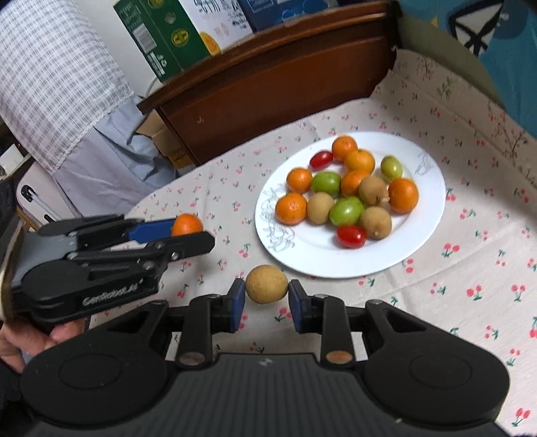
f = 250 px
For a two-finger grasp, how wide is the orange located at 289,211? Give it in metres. I'd estimate 0.030 metres.
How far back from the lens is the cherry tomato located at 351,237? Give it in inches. Roughly 7.9 inches from the viewpoint.
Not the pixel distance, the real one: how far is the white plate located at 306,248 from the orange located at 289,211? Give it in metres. 0.039 metres or so.
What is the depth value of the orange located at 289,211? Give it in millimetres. It's about 238 millimetres away.
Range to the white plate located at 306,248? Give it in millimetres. That's 225 millimetres.
